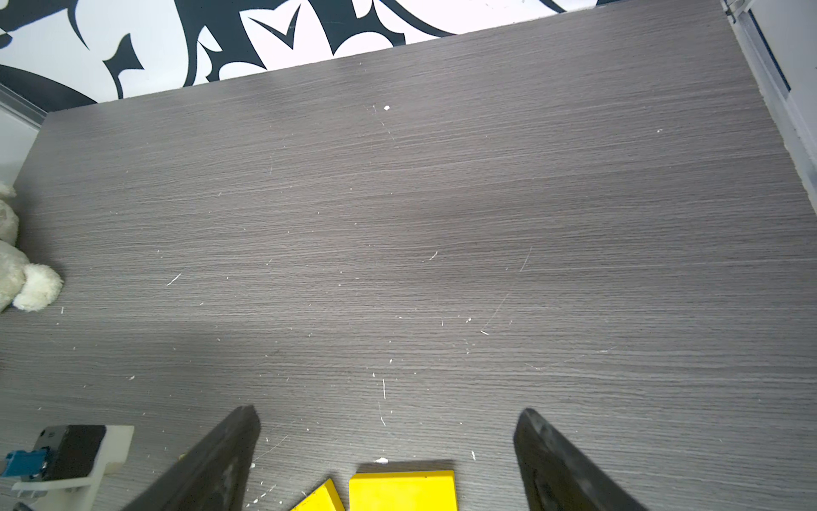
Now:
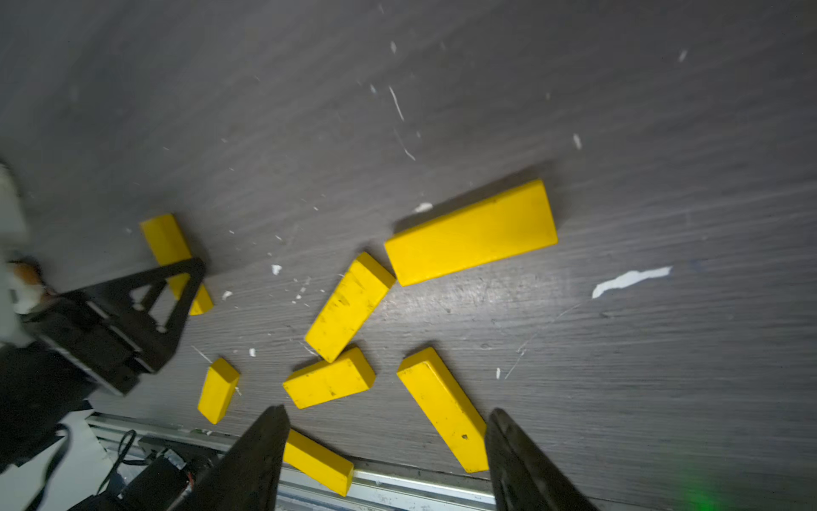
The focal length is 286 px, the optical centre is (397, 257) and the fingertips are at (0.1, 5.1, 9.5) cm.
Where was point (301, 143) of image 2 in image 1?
[318, 383]
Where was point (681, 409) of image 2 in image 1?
out of view
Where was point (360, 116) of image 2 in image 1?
[361, 385]
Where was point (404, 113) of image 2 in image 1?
[386, 396]
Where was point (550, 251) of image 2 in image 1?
out of view
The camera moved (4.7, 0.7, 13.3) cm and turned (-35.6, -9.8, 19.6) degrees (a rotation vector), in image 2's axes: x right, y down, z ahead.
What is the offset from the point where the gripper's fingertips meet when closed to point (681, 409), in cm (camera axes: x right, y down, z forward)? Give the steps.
Match in image 1: out of view, so can't triangulate
Depth by eye ≈ 15.4 cm
Right of the camera ≈ 15.3 cm
Down from the camera ≈ 7.6 cm
Offset = (right, down, depth) - fingertips = (15.3, 7.6, 15.4) - (0.1, 5.1, 9.5) = (15.2, 2.5, 5.9) cm
Is that point where the fingertips would close? no
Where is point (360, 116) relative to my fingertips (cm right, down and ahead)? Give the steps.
Match in image 1: (361, 385)
Lens distortion: small, but non-square pixels can throw off triangulation
Depth by eye ≈ 16.8 cm
Right of the camera ≈ -2.2 cm
Down from the camera ≈ -7.7 cm
Offset = (right, down, depth) - fingertips = (-2.2, -7.7, 16.8) - (0.1, 5.1, 9.5) = (-2.3, -12.8, 7.3) cm
Is that point where the fingertips would close? no
